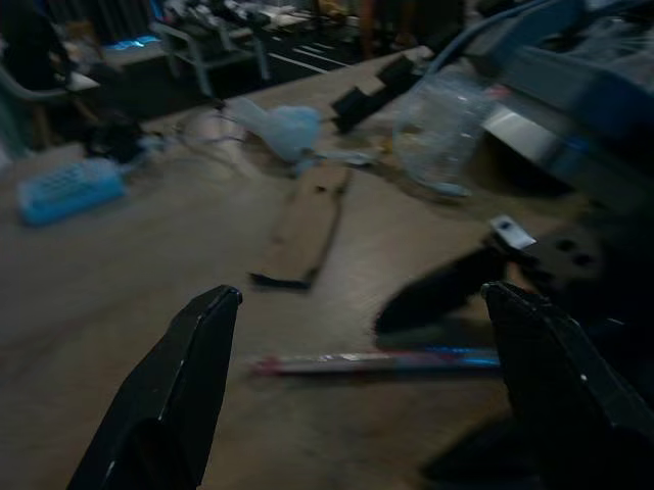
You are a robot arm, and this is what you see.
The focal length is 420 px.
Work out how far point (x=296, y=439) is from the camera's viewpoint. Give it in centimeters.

Depth: 18.6 cm.

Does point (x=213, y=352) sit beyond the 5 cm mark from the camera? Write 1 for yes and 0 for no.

1

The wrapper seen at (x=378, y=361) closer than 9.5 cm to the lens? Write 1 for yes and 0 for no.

0

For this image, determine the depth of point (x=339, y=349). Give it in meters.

0.220 m, roughly.

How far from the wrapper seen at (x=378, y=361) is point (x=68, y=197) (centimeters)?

It comes to 32.8 cm.

